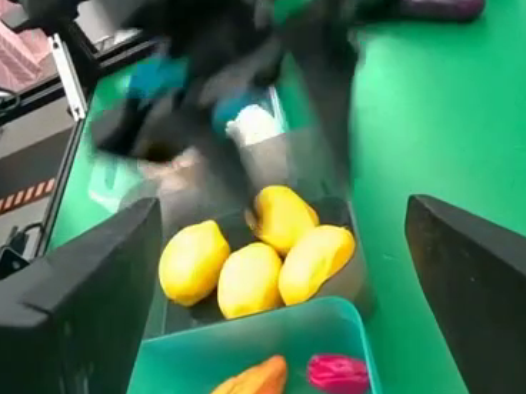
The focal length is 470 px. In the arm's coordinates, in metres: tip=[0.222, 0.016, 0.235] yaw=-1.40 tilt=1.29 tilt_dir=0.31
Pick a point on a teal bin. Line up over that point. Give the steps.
Teal bin: pixel (190, 359)
Going straight down, the gripper lands: below the image
Offset right in the image: about -0.146 m
Offset up in the image: about 0.089 m
Image right, in the arm's axes = (cos(yaw), sin(yaw)) = (cos(-1.40), sin(-1.40)) = (0.170, -0.985)
Image up, in the arm's axes = (-sin(yaw), cos(yaw)) = (0.985, 0.170)
Move = offset right * image right + offset up * image up = -0.146 * (0.170, -0.985) + 0.089 * (0.985, 0.170) = (0.063, 0.159) m
New position = tip + move = (0.222, 0.016) + (0.063, 0.159) = (0.285, 0.175) m
Length of the move = sqrt(0.063^2 + 0.159^2) = 0.171 m
Lined up before moving (within 0.02 m)? 0.171 >= 0.02, so no
